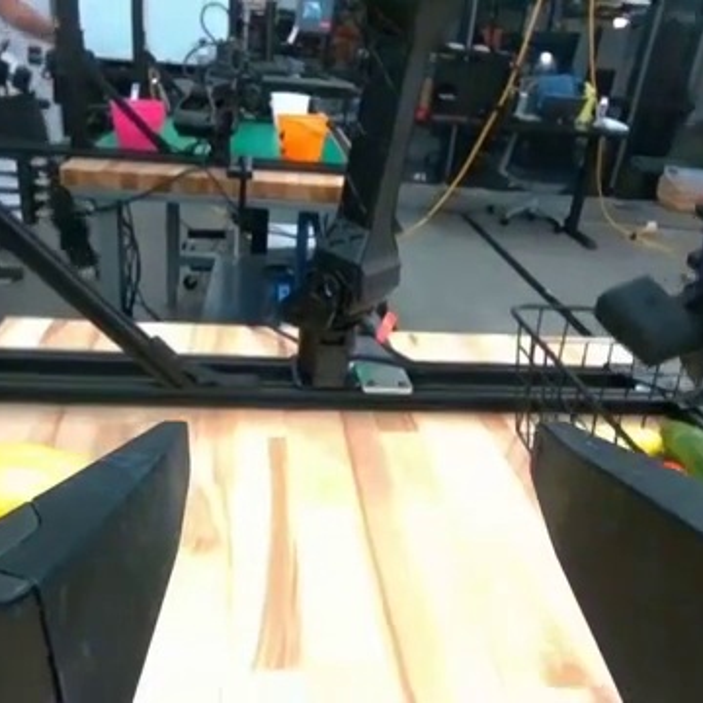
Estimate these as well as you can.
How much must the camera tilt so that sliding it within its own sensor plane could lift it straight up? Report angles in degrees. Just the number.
26
